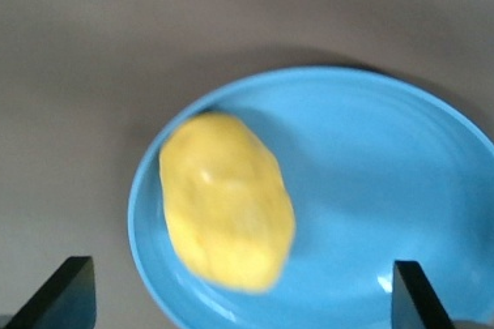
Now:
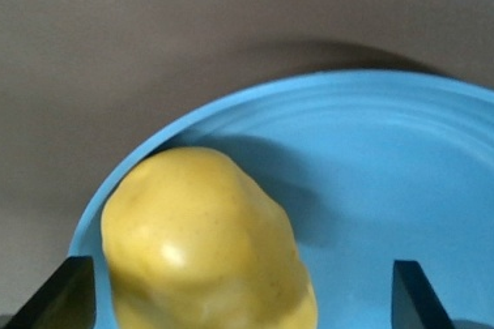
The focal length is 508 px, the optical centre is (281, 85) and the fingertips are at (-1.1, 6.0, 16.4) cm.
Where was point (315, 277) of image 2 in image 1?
[294, 201]
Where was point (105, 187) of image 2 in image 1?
[161, 133]
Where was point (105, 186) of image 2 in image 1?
[161, 133]
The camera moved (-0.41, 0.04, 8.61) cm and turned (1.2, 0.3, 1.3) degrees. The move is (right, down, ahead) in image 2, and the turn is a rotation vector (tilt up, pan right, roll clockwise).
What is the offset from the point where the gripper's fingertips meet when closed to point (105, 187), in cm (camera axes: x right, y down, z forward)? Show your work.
In image 1: (161, 133)
Lens distortion: small
With the camera's turn undone = (161, 133) rotated by (-1.2, -0.3, -1.3) degrees = (159, 147)
Shift in x = 159 - 105 = 54 px
Pixels from centre = 159 - 281 = -122 px
Depth = (focal length * move right - pixels from centre * move ahead) / shift = (508 * (-0.41) - (-122) * 8.61) / 54 = (-208.28 - (-1050.42)) / 54 = 842.14 / 54 = 15.6 cm
Right of the camera = (x - centre x) * depth / focal length = (105 - 281) * 15.6 / 508 = -5.4 cm
Down from the camera = (y - centre y) * depth / focal length = (187 - 85) * 15.6 / 508 = 3.1 cm
Offset = (right, down, depth) - fingertips = (-5.4, 3.1, 15.6) - (-1.1, 6.0, 16.4) = (-4.3, -2.9, -0.8) cm
If I closed now, would that point be between the fingertips? no
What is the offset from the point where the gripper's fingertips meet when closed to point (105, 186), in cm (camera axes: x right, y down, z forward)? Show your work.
In image 1: (161, 133)
Lens distortion: small
With the camera's turn undone = (161, 133) rotated by (-1.2, -0.3, -1.3) degrees = (159, 147)
Shift in x = 159 - 105 = 54 px
Pixels from centre = 159 - 281 = -122 px
Depth = (focal length * move right - pixels from centre * move ahead) / shift = (508 * (-0.41) - (-122) * 8.61) / 54 = (-208.28 - (-1050.42)) / 54 = 842.14 / 54 = 15.6 cm
Right of the camera = (x - centre x) * depth / focal length = (105 - 281) * 15.6 / 508 = -5.4 cm
Down from the camera = (y - centre y) * depth / focal length = (186 - 85) * 15.6 / 508 = 3.1 cm
Offset = (right, down, depth) - fingertips = (-5.4, 3.1, 15.6) - (-1.1, 6.0, 16.4) = (-4.3, -2.9, -0.8) cm
If I closed now, would that point be between the fingertips? no
